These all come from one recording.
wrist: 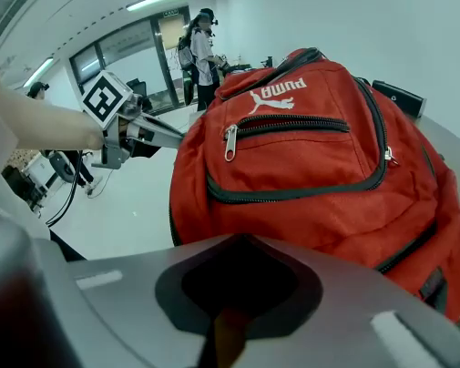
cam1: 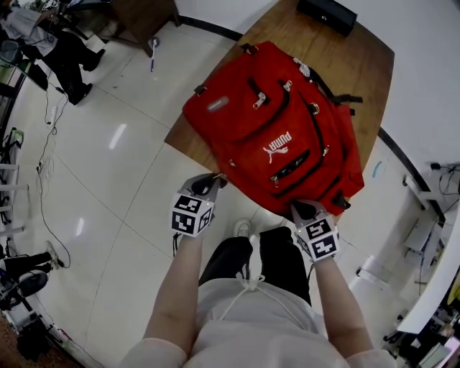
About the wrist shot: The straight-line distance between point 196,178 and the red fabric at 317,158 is 12.0 cm.
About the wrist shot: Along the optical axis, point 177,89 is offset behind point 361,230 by 350.3 cm.
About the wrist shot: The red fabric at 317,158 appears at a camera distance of 10.6 cm.
